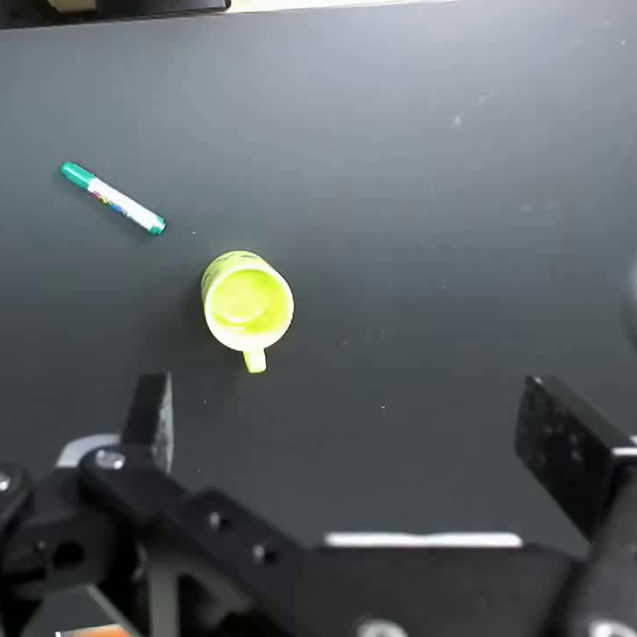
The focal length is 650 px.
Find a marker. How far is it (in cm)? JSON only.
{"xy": [113, 196], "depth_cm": 66.5}
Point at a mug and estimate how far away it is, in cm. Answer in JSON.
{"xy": [249, 304], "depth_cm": 71.4}
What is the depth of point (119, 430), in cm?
74.8
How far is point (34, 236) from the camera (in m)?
0.682
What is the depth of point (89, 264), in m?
0.695
